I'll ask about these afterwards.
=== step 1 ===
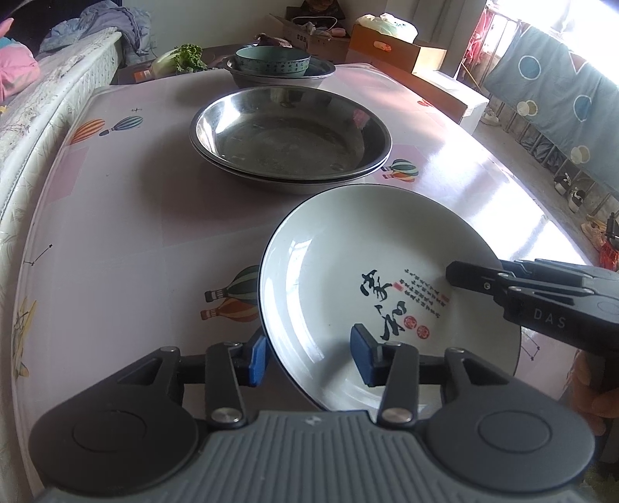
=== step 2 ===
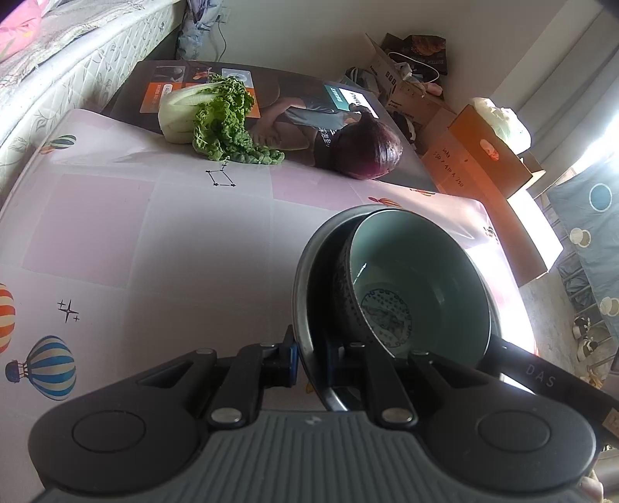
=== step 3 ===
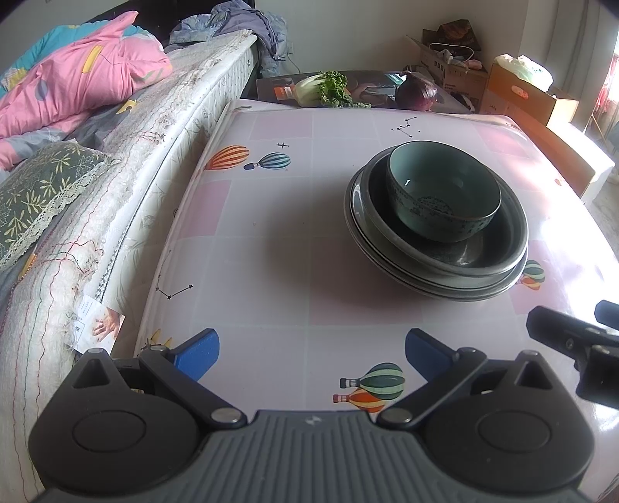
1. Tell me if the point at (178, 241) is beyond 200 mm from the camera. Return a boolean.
true
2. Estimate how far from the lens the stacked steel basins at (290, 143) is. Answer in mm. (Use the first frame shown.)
around 290 mm
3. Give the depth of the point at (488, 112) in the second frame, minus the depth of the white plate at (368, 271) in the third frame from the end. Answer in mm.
453 mm
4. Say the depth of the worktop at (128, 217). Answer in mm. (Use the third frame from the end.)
around 208 mm
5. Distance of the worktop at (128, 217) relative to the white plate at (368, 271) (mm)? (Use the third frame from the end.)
around 200 mm
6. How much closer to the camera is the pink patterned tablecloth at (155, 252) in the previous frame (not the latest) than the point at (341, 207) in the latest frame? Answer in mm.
131 mm
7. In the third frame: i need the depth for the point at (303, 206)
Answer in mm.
around 321 mm
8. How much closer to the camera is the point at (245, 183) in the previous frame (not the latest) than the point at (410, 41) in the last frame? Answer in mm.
1101 mm
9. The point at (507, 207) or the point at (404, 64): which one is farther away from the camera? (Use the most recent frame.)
the point at (404, 64)
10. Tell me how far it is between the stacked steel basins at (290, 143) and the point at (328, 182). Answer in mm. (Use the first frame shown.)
around 110 mm
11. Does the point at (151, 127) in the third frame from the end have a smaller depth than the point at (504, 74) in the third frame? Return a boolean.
true
